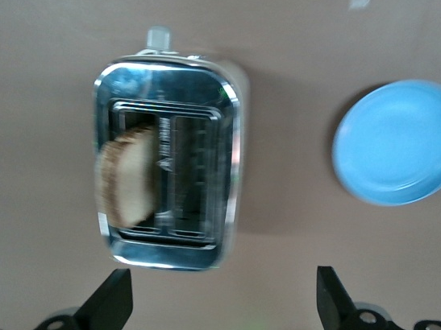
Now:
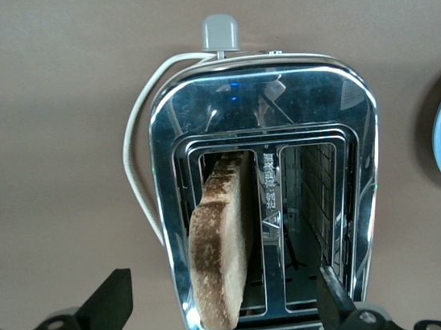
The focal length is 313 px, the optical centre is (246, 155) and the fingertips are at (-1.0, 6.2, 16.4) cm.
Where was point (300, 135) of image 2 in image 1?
[187, 110]
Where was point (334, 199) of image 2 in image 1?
[208, 157]
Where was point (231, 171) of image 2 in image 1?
[147, 129]
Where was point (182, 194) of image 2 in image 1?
[111, 136]
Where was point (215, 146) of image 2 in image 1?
[134, 108]
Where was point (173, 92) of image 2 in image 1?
[110, 68]
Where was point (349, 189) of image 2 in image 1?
[216, 152]
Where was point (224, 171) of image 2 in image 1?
[142, 127]
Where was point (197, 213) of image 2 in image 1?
[109, 143]
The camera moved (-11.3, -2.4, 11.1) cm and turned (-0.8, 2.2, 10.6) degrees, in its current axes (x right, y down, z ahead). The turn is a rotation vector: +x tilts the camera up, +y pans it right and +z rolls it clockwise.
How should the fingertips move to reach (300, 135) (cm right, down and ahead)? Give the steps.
In image 1: (187, 110)
Lens distortion: small
Corrected for the turn = (187, 110) rotated by (0.8, -2.2, -10.6) degrees = (167, 118)
Parallax in x = 167 − 300 = -133 px
Pixels from centre = 167 − 246 = -79 px
Depth = (focal length × move right − pixels from centre × move ahead) ÷ parallax = (313 × (-11.3) − (-79) × 11.1) ÷ (-133) = (-3536.9 − (-876.9)) ÷ (-133) = -2660 ÷ (-133) = 20.0 cm
Right of the camera = (x − centre x) × depth ÷ focal length = (300 − 246) × 20.0 ÷ 313 = 3.5 cm
Down from the camera = (y − centre y) × depth ÷ focal length = (135 − 155) × 20.0 ÷ 313 = -1.3 cm
Offset = (right, down, depth) − fingertips = (3.5, -1.3, 20.0) − (-1.0, 6.2, 16.4) = (4.5, -7.5, 3.6) cm
If I closed now, would that point be between the fingertips? no
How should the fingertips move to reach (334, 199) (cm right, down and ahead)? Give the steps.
In image 1: (208, 157)
Lens distortion: small
Corrected for the turn = (208, 157) rotated by (0.8, -2.2, -10.6) degrees = (196, 161)
Parallax in x = 196 − 334 = -138 px
Pixels from centre = 196 − 246 = -50 px
Depth = (focal length × move right − pixels from centre × move ahead) ÷ parallax = (313 × (-11.3) − (-50) × 11.1) ÷ (-138) = (-3536.9 − (-555)) ÷ (-138) = -2981.9 ÷ (-138) = 21.6 cm
Right of the camera = (x − centre x) × depth ÷ focal length = (334 − 246) × 21.6 ÷ 313 = 6.1 cm
Down from the camera = (y − centre y) × depth ÷ focal length = (199 − 155) × 21.6 ÷ 313 = 3.0 cm
Offset = (right, down, depth) − fingertips = (6.1, 3.0, 21.6) − (-1.0, 6.2, 16.4) = (7.1, -3.2, 5.2) cm
If I closed now, would that point be between the fingertips? no
